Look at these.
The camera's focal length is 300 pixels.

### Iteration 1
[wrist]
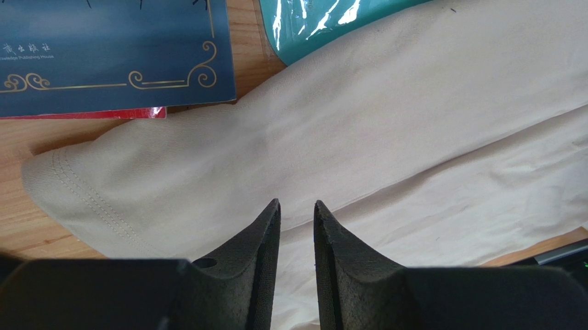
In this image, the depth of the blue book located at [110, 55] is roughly 11 centimetres.
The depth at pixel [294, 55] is 16 centimetres.

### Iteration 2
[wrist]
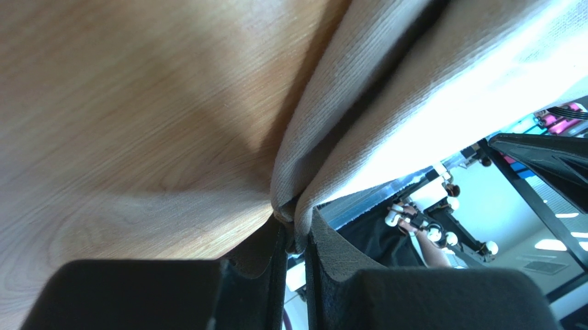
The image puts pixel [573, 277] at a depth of 318 centimetres.
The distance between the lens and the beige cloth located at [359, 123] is 8 centimetres.
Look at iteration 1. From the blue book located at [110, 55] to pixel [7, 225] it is 14 centimetres.
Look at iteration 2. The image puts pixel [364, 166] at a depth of 9 centimetres.
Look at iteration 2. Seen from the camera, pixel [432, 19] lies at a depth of 6 centimetres.
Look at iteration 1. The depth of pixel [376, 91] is 18 centimetres.
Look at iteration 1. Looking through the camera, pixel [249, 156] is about 19 centimetres away.
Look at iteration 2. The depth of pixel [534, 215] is 343 centimetres.
